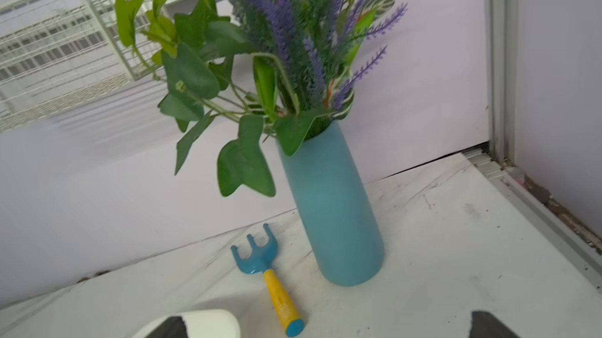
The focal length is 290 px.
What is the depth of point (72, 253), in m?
0.564
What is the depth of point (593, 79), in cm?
33.3
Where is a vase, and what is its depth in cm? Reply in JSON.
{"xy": [323, 175], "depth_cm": 31.3}
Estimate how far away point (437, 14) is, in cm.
43.2
